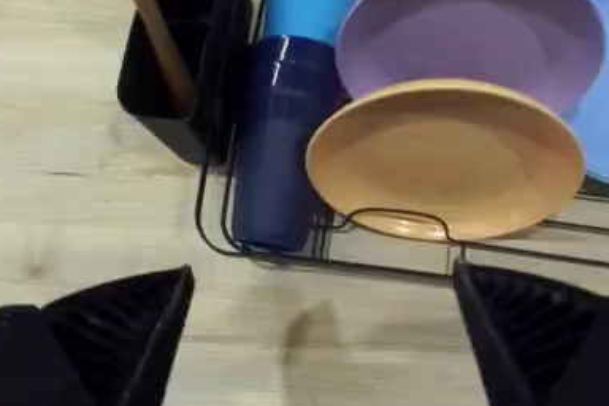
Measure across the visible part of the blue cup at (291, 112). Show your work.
Real size ~ 15.0 cm
Edge pixels: (269, 249), (303, 39)
Size in pixels = sqrt((303 - 269)**2 + (249 - 39)**2) = 213 px
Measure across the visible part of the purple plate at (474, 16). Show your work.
Real size ~ 16.1 cm
Edge pixels: (347, 19), (603, 39)
Size in pixels = sqrt((603 - 347)**2 + (39 - 19)**2) = 257 px
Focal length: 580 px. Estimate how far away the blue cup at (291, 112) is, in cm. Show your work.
Distance = focal length * real size / size in pixels = 580 * 15.0 / 213 = 40.8 cm
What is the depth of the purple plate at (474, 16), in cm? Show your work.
Distance = focal length * real size / size in pixels = 580 * 16.1 / 257 = 36.3 cm
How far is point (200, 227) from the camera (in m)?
0.47
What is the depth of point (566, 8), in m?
0.35
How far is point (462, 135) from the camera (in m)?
0.37
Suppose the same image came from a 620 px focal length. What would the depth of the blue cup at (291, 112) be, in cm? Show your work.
Distance = focal length * real size / size in pixels = 620 * 15.0 / 213 = 43.7 cm
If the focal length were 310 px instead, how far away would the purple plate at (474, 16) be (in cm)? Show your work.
Distance = focal length * real size / size in pixels = 310 * 16.1 / 257 = 19.4 cm
